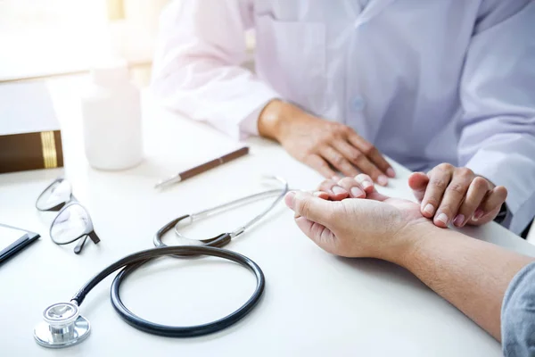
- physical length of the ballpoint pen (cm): 14.5
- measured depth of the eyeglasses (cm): 113.4
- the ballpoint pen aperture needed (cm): 1.0
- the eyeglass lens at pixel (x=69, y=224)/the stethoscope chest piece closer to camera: stethoscope chest piece
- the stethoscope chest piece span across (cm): 4.7
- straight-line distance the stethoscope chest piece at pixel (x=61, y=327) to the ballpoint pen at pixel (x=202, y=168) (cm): 41.8
